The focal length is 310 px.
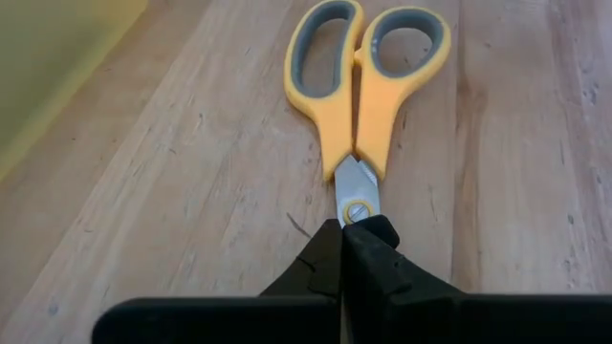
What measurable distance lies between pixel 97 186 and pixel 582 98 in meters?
0.206

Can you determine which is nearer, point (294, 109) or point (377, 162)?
point (377, 162)

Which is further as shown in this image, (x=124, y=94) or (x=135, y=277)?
(x=124, y=94)

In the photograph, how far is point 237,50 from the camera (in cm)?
15.7

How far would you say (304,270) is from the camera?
6.8cm

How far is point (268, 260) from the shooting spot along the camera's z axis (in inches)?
4.33

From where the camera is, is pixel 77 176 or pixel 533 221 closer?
pixel 533 221

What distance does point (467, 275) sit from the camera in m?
0.102

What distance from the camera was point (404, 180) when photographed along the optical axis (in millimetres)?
121

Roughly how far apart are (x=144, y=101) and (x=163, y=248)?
0.243ft

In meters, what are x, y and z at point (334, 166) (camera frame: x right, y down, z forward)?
(0.010, -0.003, 0.119)

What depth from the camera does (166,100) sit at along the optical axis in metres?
0.146

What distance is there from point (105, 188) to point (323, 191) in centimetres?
9.1

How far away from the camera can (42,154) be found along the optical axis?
0.446 ft

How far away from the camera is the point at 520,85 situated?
0.134m

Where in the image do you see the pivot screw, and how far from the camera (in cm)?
(359, 210), 11.1 cm

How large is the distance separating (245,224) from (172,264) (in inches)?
1.17

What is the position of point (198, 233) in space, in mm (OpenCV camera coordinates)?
(-42, 22, 117)
